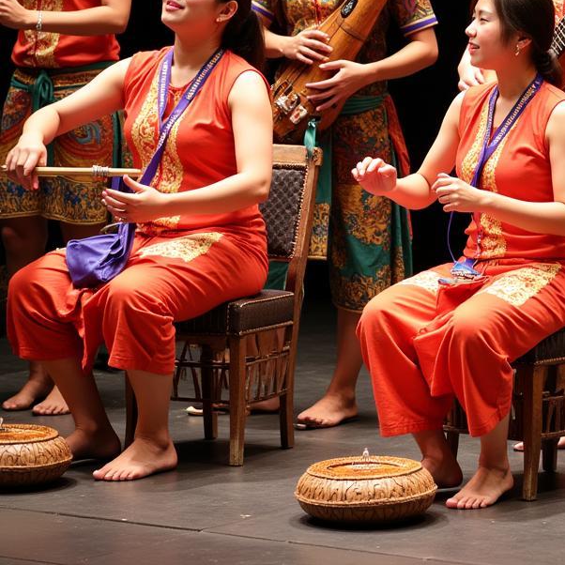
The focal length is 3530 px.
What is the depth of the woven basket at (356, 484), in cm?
725.0
